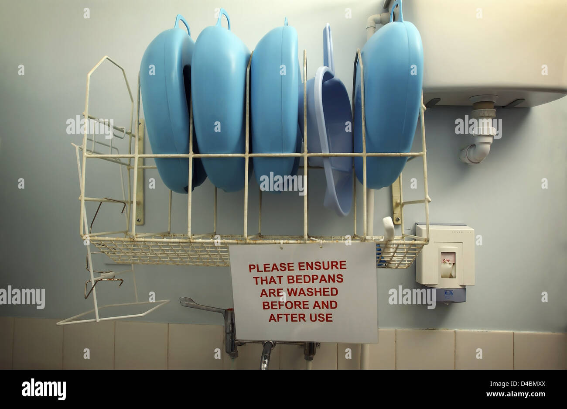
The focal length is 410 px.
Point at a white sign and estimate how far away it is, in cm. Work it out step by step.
Position in the image: (305, 293)
Edges: (232, 288), (375, 296)
Apparent span = sqrt((375 - 232)**2 + (296 - 288)**2) = 143 px
Physical span ~ 27.1 cm
Depth = focal length * physical span / apparent span = 410 * 27.1 / 143 = 77.7 cm
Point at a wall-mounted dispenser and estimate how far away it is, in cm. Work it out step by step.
Position in the image: (447, 260)
Edges: (444, 224), (449, 302)
Apparent span = sqrt((449 - 444)**2 + (302 - 224)**2) = 78 px
Physical span ~ 19.0 cm
Depth = focal length * physical span / apparent span = 410 * 19.0 / 78 = 99.9 cm
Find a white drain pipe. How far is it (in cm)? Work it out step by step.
Position in the image: (371, 193)
Edges: (363, 369), (377, 14)
Apparent span = sqrt((377 - 363)**2 + (369 - 14)**2) = 355 px
Physical span ~ 89.0 cm
Depth = focal length * physical span / apparent span = 410 * 89.0 / 355 = 102.8 cm
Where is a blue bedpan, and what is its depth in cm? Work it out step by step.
Position in the image: (330, 129)
Edges: (325, 27), (338, 214)
Apparent span = sqrt((338 - 325)**2 + (214 - 27)**2) = 187 px
Physical span ~ 40.3 cm
Depth = focal length * physical span / apparent span = 410 * 40.3 / 187 = 88.4 cm
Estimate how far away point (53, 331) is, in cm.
115.6
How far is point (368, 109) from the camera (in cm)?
76.0
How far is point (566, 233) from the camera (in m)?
1.057
